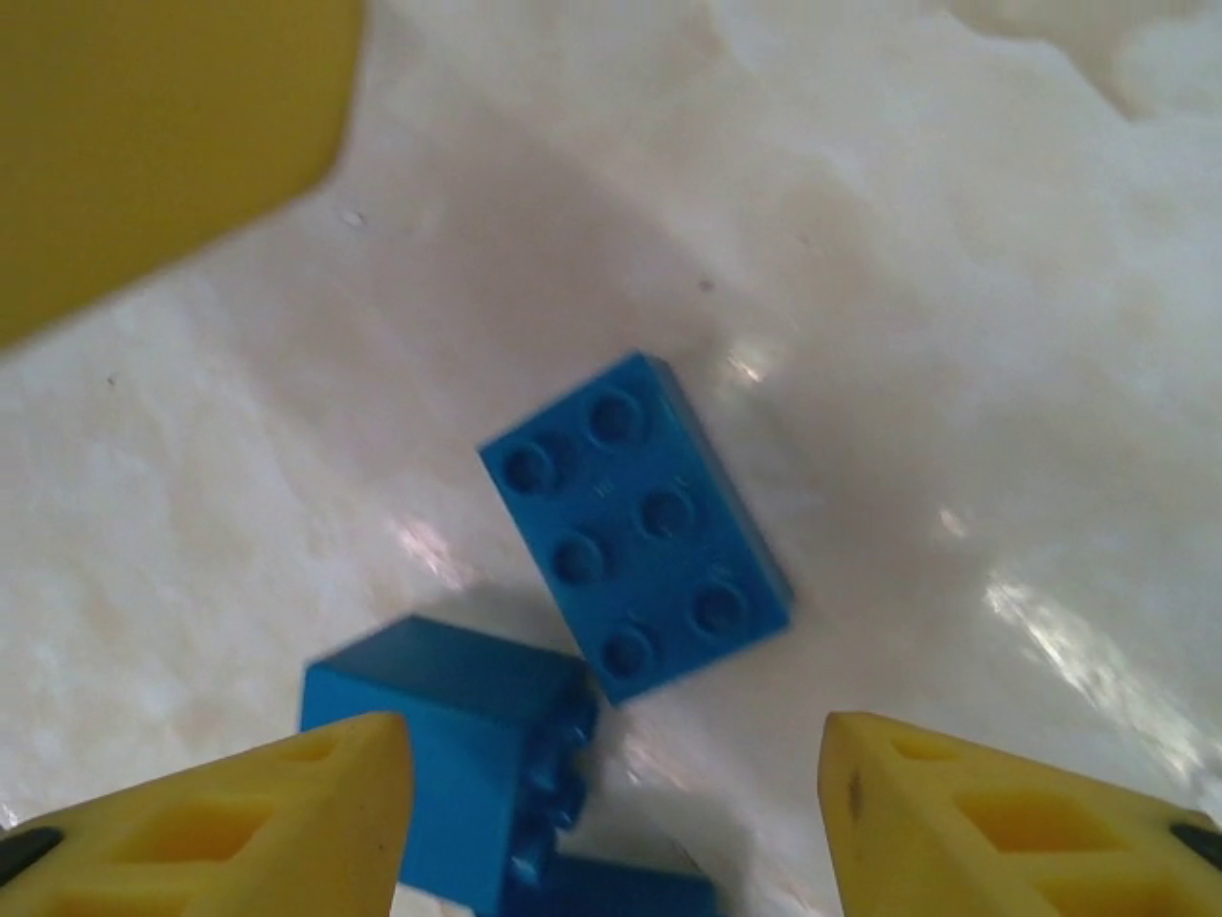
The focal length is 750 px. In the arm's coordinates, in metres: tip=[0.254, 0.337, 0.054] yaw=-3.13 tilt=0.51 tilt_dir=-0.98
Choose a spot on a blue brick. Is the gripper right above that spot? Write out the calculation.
Blue brick: pixel (663, 577)
Spot straight below the gripper: (659, 692)
Gap right in the picture ≈ 0.000 m
Gap up in the picture ≈ 0.018 m
Picture right, in the arm's axes = (cos(yaw), sin(yaw)) = (cos(-3.13), sin(-3.13)) = (-1.000, -0.012)
Picture up, in the arm's axes = (-sin(yaw), cos(yaw)) = (0.012, -1.000)
Move = gap right × picture right + gap up × picture up = 0.000 × (-1.000, -0.012) + 0.018 × (0.012, -1.000) = (0.000, -0.018) m
New position = tip + move = (0.254, 0.337) + (0.000, -0.018) = (0.254, 0.319) m
Length of the move = √(0.000² + (-0.018)²) = 0.018 m
Lined up (within 0.02 m)? 0.018 < 0.02, so yes
